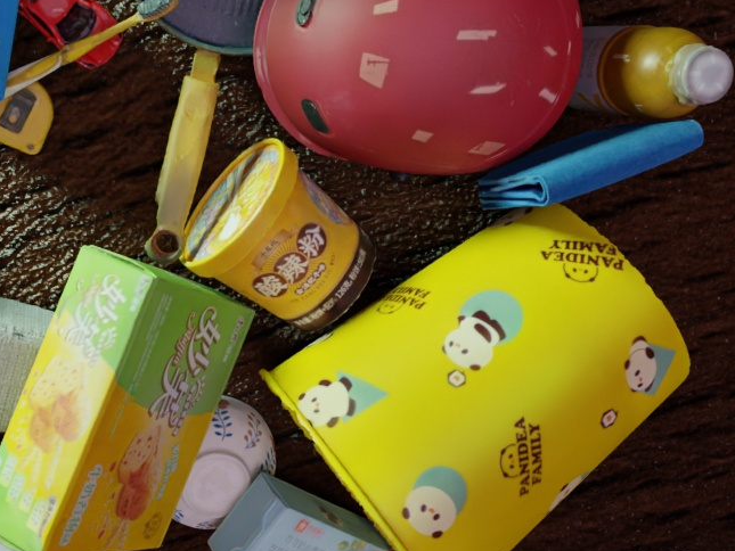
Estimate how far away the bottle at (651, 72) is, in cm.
77.9
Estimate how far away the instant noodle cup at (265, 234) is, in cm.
80.6
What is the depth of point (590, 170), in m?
0.73
